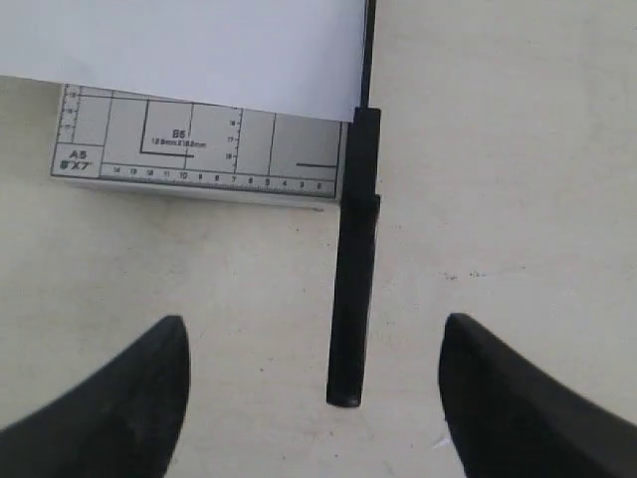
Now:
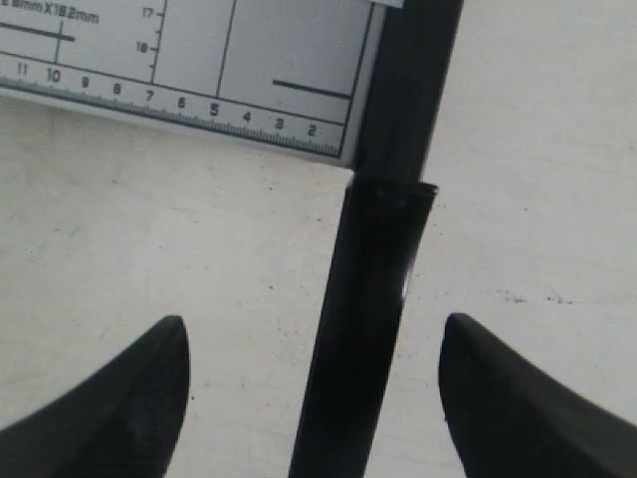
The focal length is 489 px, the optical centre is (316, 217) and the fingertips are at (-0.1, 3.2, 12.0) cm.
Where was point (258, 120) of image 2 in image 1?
[290, 184]
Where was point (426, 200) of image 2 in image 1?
[376, 202]
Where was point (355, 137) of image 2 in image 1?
[342, 186]
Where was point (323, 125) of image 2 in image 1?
[325, 182]
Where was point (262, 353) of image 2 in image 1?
[303, 333]
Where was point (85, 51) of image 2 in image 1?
[199, 161]
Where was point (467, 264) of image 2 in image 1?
[418, 259]
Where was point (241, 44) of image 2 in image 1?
[278, 148]
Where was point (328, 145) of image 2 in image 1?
[328, 192]
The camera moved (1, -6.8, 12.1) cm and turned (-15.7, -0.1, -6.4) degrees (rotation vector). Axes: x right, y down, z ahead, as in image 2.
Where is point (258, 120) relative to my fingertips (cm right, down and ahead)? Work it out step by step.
Match in image 1: (290, 184)
Lens distortion: small
With the camera's turn undone = (290, 184) rotated by (15.7, 0.1, 6.4) degrees = (301, 41)
Parallax in y = 41 − 120 = -79 px
Pixels from centre = 41 − 217 = -176 px
Depth = (focal length × move down − pixels from centre × move ahead) / parallax = (489 × (-6.8) − (-176) × 12.1) / (-79) = (-3325.2 − (-2129.6)) / (-79) = -1195.6 / (-79) = 15.1 cm
Right of the camera = (x − centre x) × depth / focal length = (258 − 316) × 15.1 / 489 = -1.8 cm
Down from the camera = (y − centre y) × depth / focal length = (120 − 217) × 15.1 / 489 = -3.0 cm
From the fingertips = (right, down, depth) − fingertips = (-1.8, -3.0, 15.1) − (-0.1, 3.2, 12.0) = (-1.7, -6.2, 3.1) cm
Between the fingers? no
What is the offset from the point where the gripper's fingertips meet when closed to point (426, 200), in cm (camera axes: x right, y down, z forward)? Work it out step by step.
Match in image 1: (376, 202)
Lens distortion: small
With the camera's turn undone = (376, 202) rotated by (15.7, 0.1, 6.4) degrees = (389, 71)
Parallax in y = 71 − 200 = -129 px
Pixels from centre = 71 − 217 = -146 px
Depth = (focal length × move down − pixels from centre × move ahead) / parallax = (489 × (-6.8) − (-146) × 12.1) / (-129) = (-3325.2 − (-1766.6)) / (-129) = -1558.6 / (-129) = 12.1 cm
Right of the camera = (x − centre x) × depth / focal length = (426 − 316) × 12.1 / 489 = 2.7 cm
Down from the camera = (y − centre y) × depth / focal length = (200 − 217) × 12.1 / 489 = -0.4 cm
From the fingertips = (right, down, depth) − fingertips = (2.7, -0.4, 12.1) − (-0.1, 3.2, 12.0) = (2.8, -3.6, 0.1) cm
Between the fingers? no
